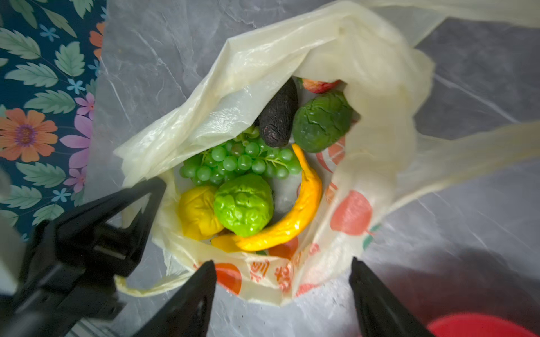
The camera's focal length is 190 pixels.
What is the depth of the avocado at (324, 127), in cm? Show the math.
Real size ≈ 5.1 cm
Edge pixels: (309, 101), (334, 142)
Apparent size = √((334 − 309)² + (142 − 101)²) = 48 px
Depth = focal length × real size / apparent size = 190 × 5.1 / 48 = 20.2 cm
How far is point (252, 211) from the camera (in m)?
0.21
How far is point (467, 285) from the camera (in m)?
0.19
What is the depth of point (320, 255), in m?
0.18
